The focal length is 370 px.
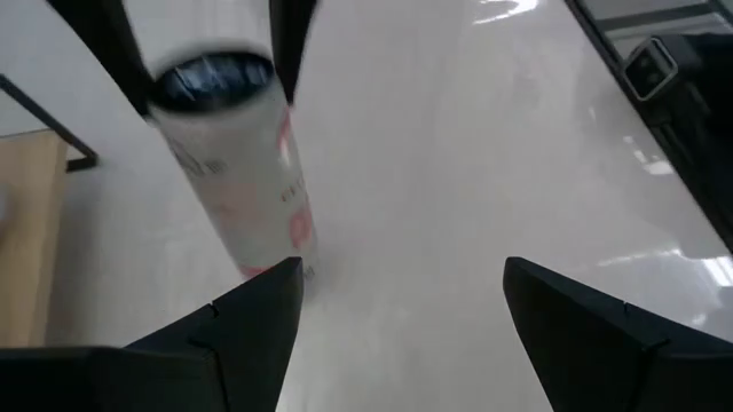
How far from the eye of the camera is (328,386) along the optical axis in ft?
0.801

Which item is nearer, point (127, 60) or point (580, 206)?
point (127, 60)

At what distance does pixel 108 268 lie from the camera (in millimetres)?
289

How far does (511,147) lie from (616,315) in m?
0.303

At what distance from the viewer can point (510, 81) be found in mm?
386

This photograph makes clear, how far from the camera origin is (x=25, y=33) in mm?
407

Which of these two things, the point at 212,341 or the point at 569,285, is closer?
the point at 212,341

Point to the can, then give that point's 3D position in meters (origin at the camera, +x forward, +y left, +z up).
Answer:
(235, 172), at (0.149, 0.054, 0.015)

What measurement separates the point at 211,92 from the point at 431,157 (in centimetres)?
23.4

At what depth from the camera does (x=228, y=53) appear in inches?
5.79

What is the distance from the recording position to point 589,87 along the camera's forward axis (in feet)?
1.262

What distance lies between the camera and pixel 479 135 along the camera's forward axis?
0.353m

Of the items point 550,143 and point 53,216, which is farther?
point 550,143

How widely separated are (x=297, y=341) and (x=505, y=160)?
0.237m

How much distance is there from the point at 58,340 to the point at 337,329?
0.198m

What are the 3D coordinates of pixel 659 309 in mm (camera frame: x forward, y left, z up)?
(269, -212, -73)

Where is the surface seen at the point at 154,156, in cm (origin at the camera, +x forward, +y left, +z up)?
(33.9, 19.8, 4.9)

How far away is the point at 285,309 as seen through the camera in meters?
0.089
